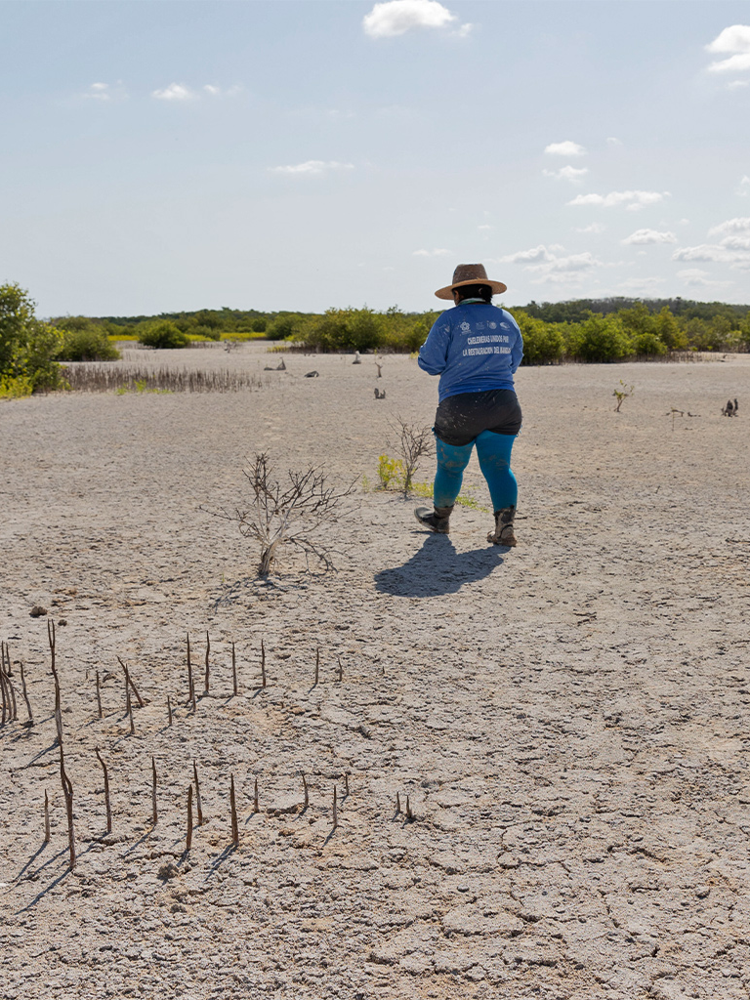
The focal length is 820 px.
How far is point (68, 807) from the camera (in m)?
2.463
